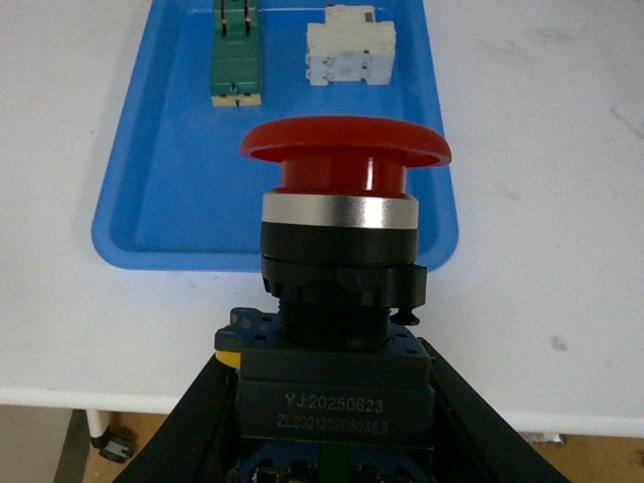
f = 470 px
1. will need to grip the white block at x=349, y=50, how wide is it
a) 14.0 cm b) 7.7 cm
b)
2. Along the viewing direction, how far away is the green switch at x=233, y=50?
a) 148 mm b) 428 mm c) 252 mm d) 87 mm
b)
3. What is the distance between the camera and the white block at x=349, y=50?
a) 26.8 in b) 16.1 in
b)
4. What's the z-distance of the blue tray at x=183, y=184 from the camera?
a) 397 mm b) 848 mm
a)
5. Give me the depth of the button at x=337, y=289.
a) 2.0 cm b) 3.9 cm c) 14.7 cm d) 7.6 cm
d)
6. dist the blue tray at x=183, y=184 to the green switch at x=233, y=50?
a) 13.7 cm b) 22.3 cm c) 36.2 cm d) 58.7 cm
a)
